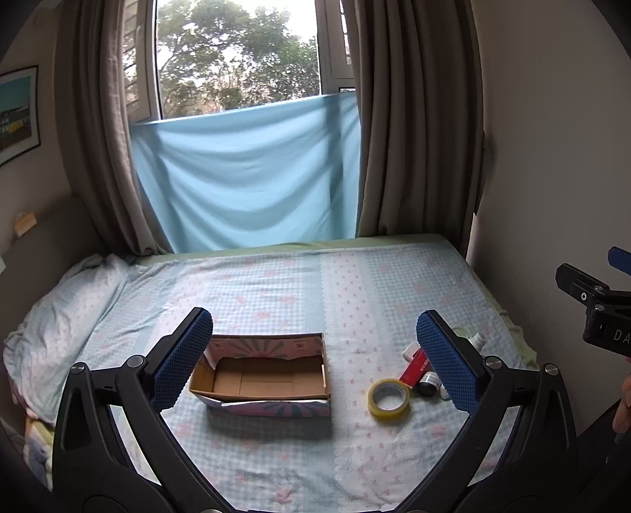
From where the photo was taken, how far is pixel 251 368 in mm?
543

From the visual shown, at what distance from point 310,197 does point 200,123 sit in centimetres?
62.3

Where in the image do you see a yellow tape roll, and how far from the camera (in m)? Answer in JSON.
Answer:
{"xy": [389, 399], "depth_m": 0.440}

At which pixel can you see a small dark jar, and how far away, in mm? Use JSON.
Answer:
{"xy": [429, 385], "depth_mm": 411}

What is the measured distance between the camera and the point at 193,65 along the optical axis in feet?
2.60

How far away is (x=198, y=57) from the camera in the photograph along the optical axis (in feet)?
2.54

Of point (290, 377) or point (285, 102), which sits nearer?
point (290, 377)

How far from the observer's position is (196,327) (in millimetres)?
95

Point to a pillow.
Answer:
(66, 315)

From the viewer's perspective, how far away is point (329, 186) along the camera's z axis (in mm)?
1078

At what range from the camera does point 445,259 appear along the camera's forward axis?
83.6cm

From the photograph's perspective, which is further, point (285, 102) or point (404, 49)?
point (285, 102)

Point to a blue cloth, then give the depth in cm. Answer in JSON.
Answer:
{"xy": [248, 177], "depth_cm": 104.5}

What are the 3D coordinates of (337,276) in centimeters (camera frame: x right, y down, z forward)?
(7.6, 11.0, 82.6)

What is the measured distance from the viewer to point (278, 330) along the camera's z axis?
0.65 metres

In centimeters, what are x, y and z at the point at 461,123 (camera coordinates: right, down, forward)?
(58.1, -47.9, 74.8)

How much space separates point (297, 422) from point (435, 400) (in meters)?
0.30

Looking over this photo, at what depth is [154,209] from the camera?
1.03m

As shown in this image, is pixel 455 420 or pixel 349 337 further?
pixel 349 337

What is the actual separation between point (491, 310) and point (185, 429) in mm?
896

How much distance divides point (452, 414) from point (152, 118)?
1.57 m

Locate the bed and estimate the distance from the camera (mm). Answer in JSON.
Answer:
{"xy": [275, 284], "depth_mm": 824}

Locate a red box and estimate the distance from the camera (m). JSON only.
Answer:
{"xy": [414, 367], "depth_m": 0.458}
